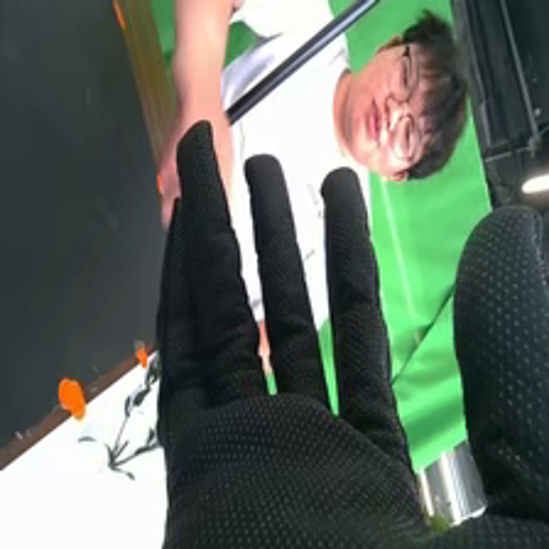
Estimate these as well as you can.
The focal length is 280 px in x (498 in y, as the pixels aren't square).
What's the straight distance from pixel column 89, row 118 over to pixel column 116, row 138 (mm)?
37 millimetres
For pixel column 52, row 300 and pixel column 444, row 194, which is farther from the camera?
Pixel column 444, row 194
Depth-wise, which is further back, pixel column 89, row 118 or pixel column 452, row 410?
Pixel column 452, row 410
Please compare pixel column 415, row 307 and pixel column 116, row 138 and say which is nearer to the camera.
Pixel column 116, row 138
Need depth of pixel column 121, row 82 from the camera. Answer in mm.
354 millimetres
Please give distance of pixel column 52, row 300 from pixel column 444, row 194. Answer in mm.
1397 millimetres
